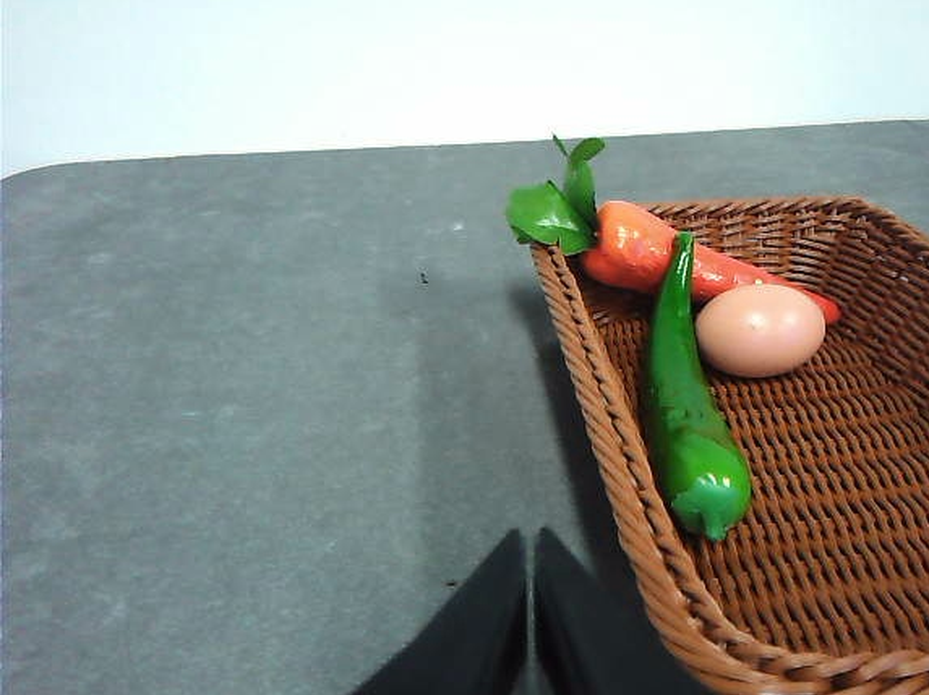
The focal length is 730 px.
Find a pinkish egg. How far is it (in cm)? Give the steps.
Position in the image: (759, 328)
Edges: (696, 329), (826, 329)
Apparent size = 826 - 696 = 130 px
Physical size ≈ 5.9 cm
Distance = focal length × physical size / apparent size = 730 × 5.9 / 130 = 33.1 cm
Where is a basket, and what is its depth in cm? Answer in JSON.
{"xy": [910, 515], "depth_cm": 28.2}
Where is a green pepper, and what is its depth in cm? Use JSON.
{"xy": [691, 420], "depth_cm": 27.8}
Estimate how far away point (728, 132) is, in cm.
76.7
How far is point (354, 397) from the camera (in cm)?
37.0
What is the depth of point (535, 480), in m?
0.317
